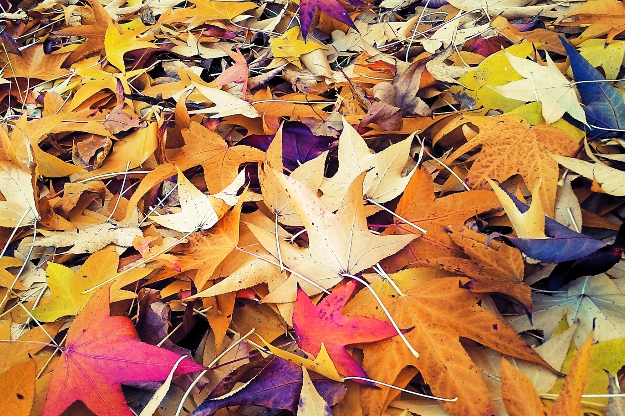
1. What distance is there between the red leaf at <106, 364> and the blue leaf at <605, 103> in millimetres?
374 millimetres
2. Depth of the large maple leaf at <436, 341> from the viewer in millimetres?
284 millimetres
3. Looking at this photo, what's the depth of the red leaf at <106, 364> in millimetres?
298 millimetres
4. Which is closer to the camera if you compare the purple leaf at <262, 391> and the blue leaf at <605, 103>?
the purple leaf
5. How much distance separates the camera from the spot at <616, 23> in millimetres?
411 millimetres
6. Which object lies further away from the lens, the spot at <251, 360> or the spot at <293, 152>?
the spot at <293, 152>
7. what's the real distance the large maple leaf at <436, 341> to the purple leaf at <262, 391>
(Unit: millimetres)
99 millimetres
